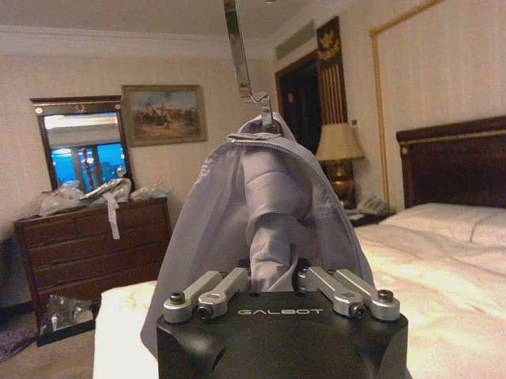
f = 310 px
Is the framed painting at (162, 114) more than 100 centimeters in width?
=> No.
